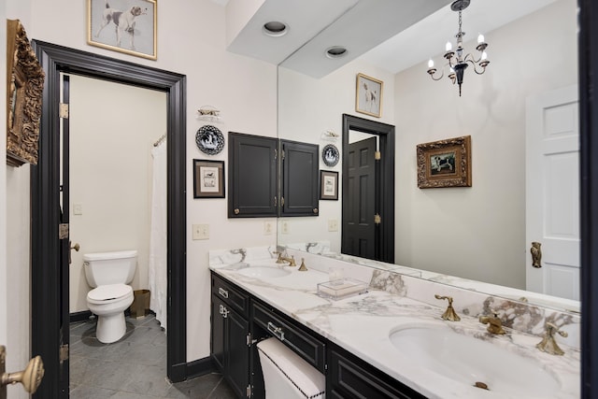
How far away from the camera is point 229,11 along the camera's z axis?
2.30 metres

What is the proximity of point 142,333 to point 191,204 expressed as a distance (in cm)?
162

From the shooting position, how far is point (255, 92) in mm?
2518

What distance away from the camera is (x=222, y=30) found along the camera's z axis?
7.73 feet

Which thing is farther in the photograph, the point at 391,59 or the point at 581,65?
the point at 391,59

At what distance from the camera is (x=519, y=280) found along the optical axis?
114cm

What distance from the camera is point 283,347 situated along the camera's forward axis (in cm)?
149

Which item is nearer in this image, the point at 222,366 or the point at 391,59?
the point at 391,59

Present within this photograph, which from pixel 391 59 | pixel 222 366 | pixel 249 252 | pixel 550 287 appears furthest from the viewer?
pixel 249 252

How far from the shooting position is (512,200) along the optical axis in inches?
44.6

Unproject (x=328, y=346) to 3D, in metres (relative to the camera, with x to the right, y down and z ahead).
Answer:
(0.11, 0.55, 1.12)

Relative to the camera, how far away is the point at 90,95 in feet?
10.6

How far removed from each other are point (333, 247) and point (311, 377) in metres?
1.00

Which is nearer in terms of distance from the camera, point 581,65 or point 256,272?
point 581,65

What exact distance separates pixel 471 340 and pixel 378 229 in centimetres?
76

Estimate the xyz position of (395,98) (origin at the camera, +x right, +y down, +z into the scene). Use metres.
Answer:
(0.51, -0.53, 1.58)

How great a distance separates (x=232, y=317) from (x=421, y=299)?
1.19 m

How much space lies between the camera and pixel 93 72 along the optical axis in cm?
190

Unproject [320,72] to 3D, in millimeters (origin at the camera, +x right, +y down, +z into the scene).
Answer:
(160, -965, 2260)

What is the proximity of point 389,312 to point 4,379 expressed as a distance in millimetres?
1199

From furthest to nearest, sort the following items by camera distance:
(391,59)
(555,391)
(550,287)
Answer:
(391,59), (550,287), (555,391)

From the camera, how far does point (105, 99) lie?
10.9 feet

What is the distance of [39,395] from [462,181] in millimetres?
2547
